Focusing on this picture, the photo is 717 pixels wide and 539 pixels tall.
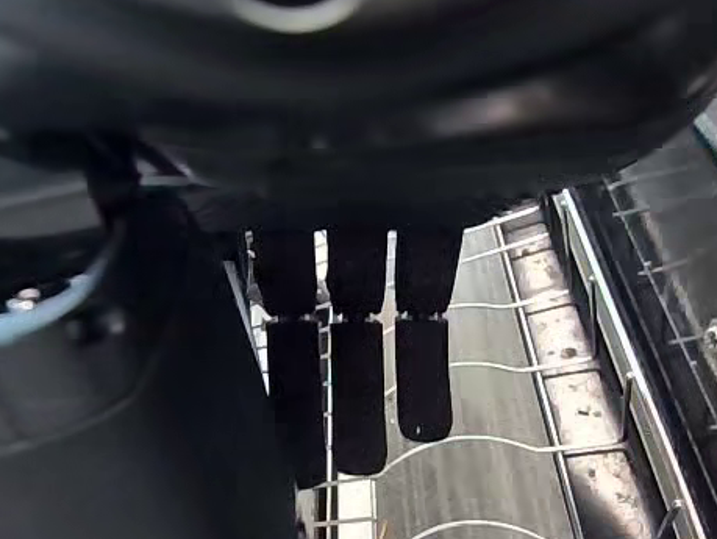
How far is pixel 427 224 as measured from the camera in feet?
0.325

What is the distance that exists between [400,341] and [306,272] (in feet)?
0.109

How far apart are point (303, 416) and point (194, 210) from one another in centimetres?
7.3

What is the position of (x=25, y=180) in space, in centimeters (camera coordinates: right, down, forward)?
(-3.3, -0.9, 4.6)

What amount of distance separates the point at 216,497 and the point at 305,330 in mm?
73

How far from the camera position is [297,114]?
0.051 metres

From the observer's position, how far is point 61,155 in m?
0.047

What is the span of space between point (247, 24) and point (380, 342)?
9.9 cm

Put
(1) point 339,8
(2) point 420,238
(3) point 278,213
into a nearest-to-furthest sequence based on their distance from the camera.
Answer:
1. (1) point 339,8
2. (3) point 278,213
3. (2) point 420,238

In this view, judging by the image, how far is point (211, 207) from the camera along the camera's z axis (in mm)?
66

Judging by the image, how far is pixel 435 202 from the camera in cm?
7.5

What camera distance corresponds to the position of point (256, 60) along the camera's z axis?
4.6cm

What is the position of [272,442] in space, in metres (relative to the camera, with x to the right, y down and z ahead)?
(-0.013, 0.026, 0.068)

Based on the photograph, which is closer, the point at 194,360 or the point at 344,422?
the point at 194,360

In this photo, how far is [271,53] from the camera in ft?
0.150

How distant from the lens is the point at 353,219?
0.083 metres

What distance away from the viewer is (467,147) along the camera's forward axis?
2.31 inches

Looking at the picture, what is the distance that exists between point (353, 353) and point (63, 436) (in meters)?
0.097

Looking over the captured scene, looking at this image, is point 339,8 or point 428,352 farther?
point 428,352

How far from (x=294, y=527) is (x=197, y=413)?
0.031m

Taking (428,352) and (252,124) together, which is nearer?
(252,124)

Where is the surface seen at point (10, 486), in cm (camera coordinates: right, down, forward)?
(-3.6, 2.2, 4.6)

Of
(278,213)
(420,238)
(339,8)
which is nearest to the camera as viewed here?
(339,8)
